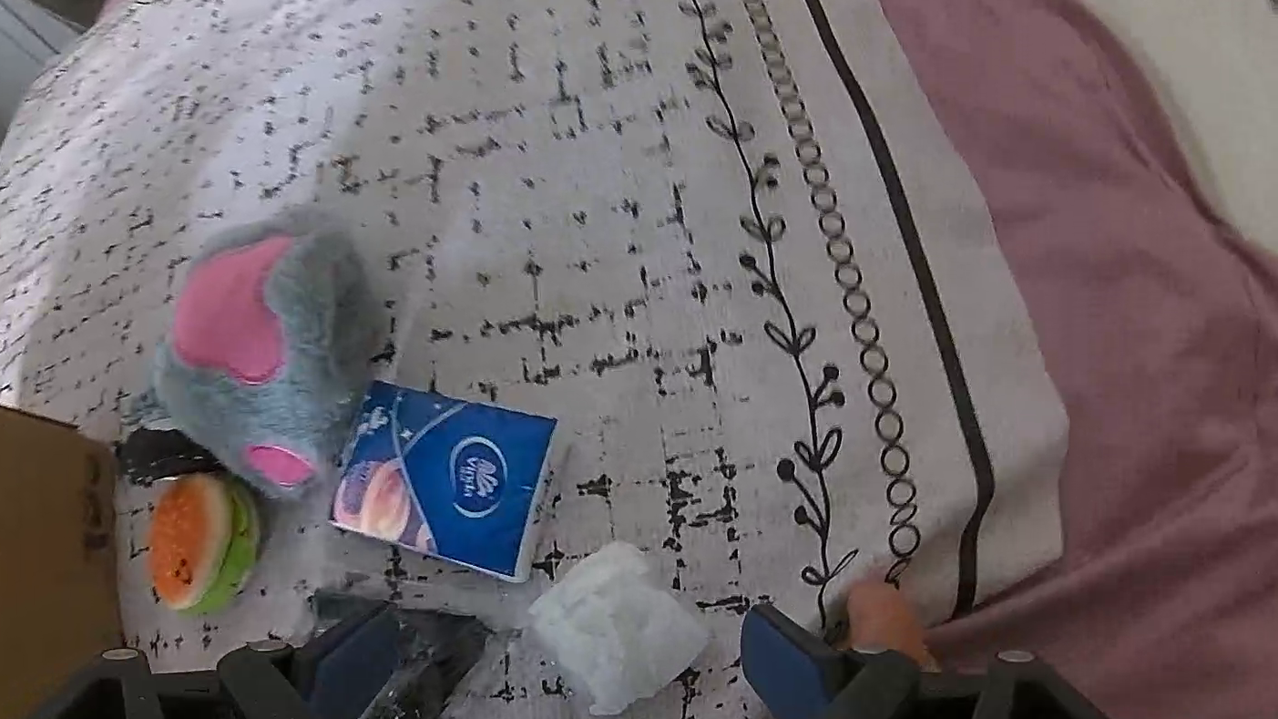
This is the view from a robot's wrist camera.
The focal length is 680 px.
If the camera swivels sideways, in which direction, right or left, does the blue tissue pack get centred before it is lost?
left
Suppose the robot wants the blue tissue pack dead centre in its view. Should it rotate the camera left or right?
left
